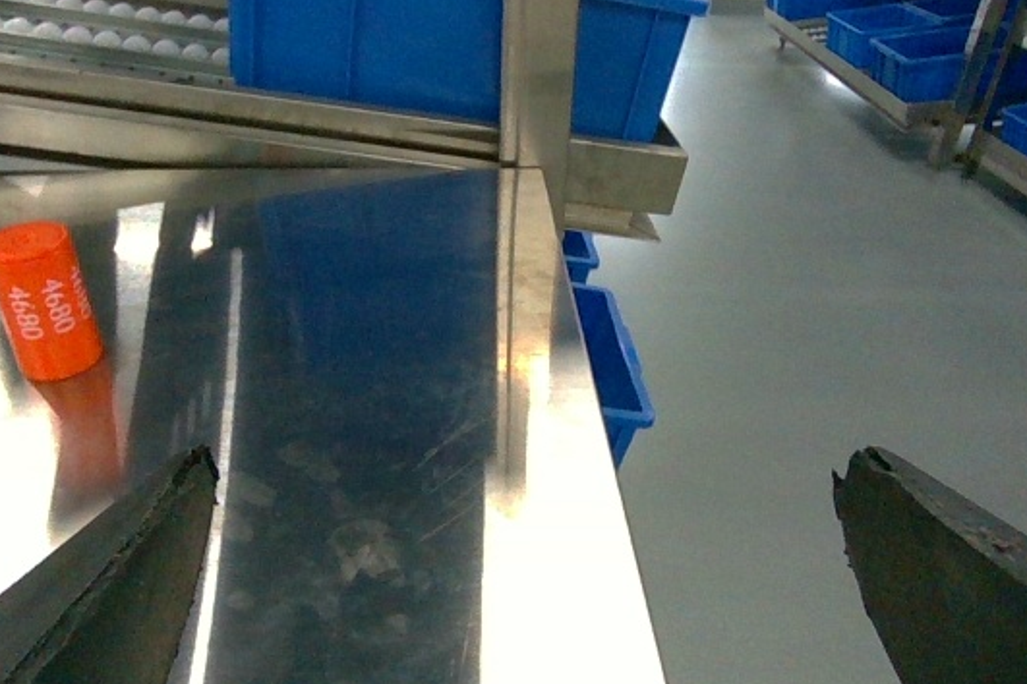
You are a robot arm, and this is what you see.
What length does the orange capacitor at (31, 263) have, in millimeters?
About 91 millimeters
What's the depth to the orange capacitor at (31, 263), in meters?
About 0.418 meters
